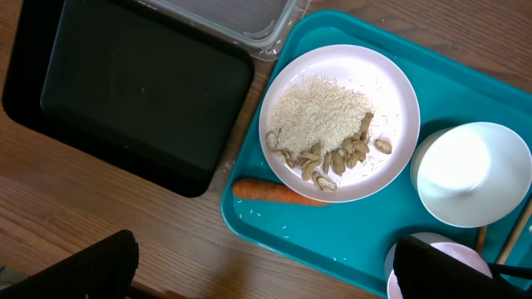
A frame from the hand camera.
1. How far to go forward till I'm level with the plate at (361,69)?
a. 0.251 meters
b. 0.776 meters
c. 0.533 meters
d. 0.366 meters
a
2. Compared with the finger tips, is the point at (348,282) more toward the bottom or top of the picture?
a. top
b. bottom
b
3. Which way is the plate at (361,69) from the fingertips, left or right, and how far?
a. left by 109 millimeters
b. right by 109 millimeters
b
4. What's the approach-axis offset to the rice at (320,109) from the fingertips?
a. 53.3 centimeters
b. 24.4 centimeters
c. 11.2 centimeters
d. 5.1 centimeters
b
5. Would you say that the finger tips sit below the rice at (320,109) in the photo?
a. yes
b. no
a
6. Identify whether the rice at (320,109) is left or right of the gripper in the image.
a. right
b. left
a
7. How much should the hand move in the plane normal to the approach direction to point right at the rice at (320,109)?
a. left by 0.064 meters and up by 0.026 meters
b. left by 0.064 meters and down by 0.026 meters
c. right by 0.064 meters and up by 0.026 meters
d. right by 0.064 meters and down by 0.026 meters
d
